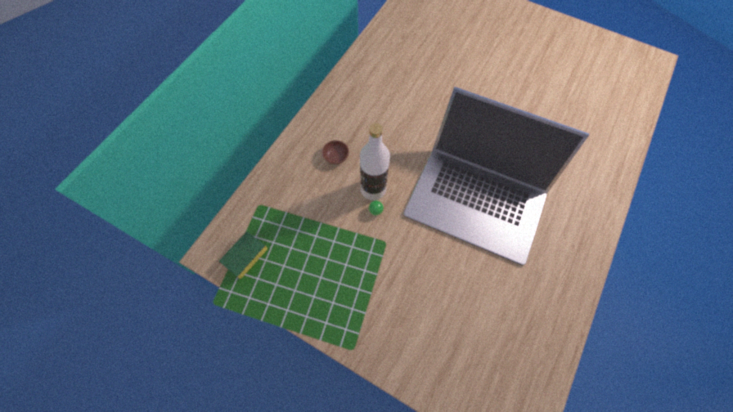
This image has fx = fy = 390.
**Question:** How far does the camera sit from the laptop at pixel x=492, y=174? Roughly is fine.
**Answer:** 1.15m.

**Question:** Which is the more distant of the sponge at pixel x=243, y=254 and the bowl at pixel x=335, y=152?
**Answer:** The bowl.

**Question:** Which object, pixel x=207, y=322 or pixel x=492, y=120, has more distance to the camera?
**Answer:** Pixel x=207, y=322.

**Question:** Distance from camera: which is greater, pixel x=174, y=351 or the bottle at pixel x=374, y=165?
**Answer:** Pixel x=174, y=351.

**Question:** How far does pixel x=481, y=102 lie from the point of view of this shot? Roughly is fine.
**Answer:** 1.02m.

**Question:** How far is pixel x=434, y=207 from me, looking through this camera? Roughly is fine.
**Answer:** 1.11m.

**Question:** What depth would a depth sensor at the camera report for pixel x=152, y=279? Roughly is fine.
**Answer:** 1.73m.

